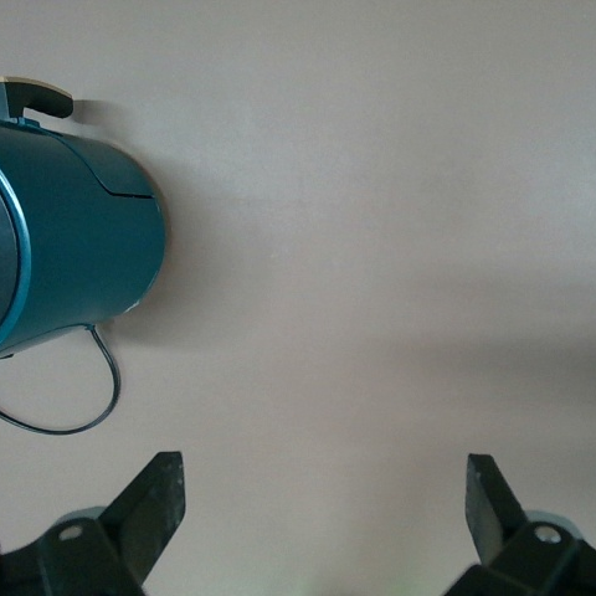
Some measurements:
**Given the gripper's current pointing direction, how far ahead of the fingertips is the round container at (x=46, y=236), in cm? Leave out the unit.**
23.5

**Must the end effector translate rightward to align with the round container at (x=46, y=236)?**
Nope.

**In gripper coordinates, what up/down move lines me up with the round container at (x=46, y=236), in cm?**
9.7 up

